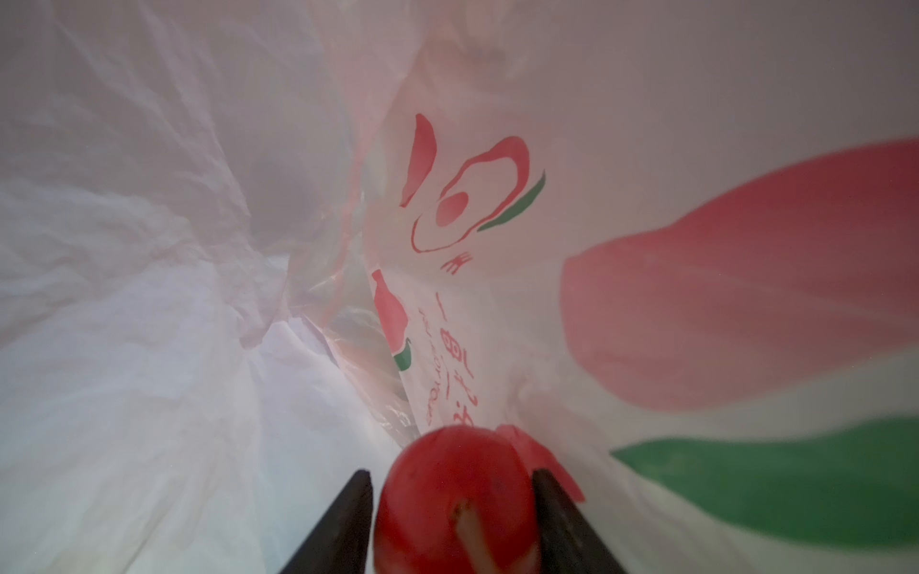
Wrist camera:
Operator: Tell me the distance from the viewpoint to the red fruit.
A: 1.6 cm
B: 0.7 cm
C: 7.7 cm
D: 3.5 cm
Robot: C: 7.7 cm
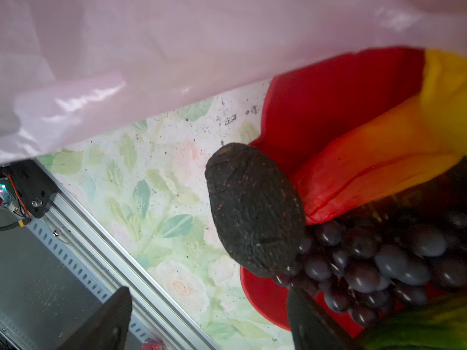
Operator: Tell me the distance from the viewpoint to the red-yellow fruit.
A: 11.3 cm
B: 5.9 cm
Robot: A: 11.3 cm
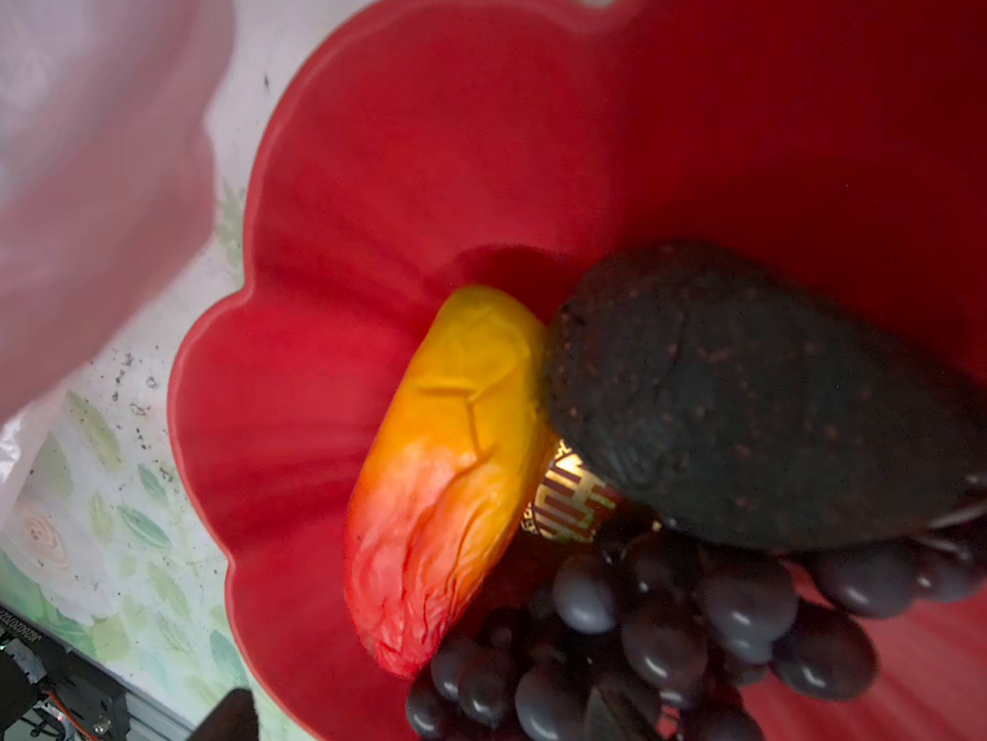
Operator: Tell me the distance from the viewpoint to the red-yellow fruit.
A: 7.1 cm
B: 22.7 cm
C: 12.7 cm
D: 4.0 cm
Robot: C: 12.7 cm
